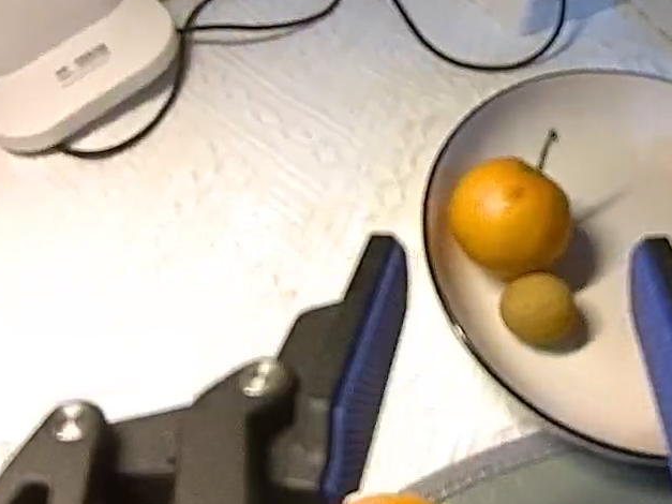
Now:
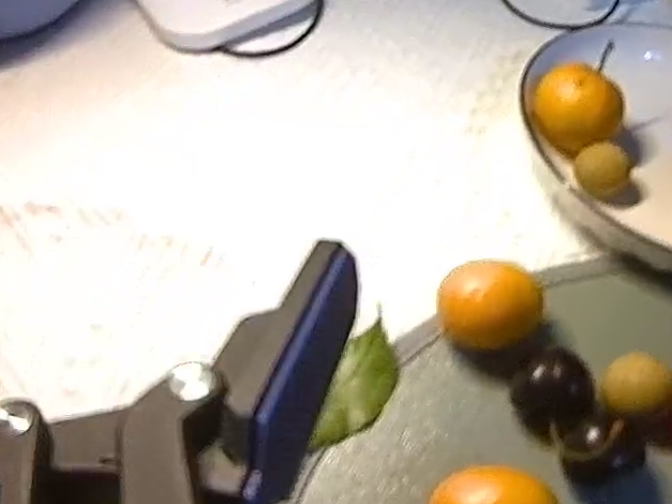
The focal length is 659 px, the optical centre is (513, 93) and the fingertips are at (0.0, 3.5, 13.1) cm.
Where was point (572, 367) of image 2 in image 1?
out of view
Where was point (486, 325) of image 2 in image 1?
out of view
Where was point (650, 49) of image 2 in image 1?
[603, 111]
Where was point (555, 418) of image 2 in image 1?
out of view
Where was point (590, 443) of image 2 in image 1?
out of view
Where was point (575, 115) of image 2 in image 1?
[506, 239]
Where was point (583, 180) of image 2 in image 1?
[515, 325]
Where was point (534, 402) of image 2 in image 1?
out of view
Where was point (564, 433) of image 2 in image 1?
out of view
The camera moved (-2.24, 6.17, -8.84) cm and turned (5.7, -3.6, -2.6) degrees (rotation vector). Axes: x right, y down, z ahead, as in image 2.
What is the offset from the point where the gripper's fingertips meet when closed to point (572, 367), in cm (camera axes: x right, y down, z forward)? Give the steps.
Match in image 1: out of view, so can't triangulate
Depth by eye ≈ 20.1 cm
Right of the camera ≈ 1.9 cm
Down from the camera ≈ 8.9 cm
Offset = (right, down, depth) - fingertips = (1.9, 8.9, 20.1) - (0.0, 3.5, 13.1) = (1.9, 5.4, 7.0) cm
Between the fingers? no
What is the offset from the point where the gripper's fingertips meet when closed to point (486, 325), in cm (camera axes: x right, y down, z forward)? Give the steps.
Match in image 1: out of view, so can't triangulate
Depth by eye ≈ 20.9 cm
Right of the camera ≈ -0.9 cm
Down from the camera ≈ 7.7 cm
Offset = (right, down, depth) - fingertips = (-0.9, 7.7, 20.9) - (0.0, 3.5, 13.1) = (-0.9, 4.2, 7.8) cm
Between the fingers? no
